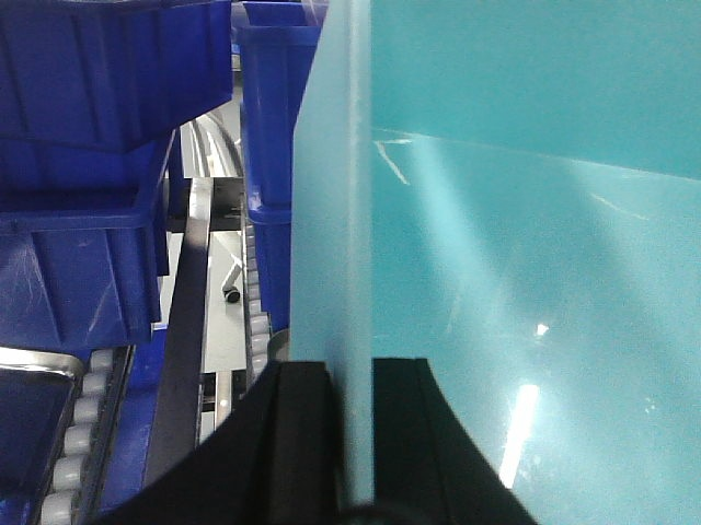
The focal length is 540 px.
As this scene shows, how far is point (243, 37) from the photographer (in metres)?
0.441

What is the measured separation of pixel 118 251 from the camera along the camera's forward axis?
0.552m

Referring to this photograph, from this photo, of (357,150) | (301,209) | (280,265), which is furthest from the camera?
(280,265)

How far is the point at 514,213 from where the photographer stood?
0.771 feet

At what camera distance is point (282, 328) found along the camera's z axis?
64.0 centimetres

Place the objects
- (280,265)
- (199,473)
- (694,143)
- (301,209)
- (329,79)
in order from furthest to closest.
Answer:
(280,265), (694,143), (301,209), (329,79), (199,473)

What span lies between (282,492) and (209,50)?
81.0cm

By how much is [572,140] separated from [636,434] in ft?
0.417

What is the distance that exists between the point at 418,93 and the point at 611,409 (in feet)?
0.518

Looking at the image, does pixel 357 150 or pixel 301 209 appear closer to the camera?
pixel 357 150

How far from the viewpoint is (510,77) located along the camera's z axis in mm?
255

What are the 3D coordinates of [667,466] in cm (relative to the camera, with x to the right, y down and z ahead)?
(12.3, 8.5, 20.2)

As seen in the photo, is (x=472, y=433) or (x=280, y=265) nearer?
(x=472, y=433)

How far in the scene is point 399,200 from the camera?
9.16 inches

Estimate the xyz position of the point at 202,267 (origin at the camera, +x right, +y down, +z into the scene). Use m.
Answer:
(-0.177, 0.037, 0.714)

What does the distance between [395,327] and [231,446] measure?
0.439 ft

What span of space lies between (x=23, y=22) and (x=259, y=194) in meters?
0.293

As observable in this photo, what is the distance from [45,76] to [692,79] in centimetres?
58.6

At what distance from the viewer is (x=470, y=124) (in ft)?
0.825

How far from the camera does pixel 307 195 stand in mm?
200

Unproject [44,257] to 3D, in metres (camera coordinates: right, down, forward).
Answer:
(-0.287, 0.018, 0.537)

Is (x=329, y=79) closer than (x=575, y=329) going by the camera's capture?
Yes

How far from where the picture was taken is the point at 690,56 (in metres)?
0.251
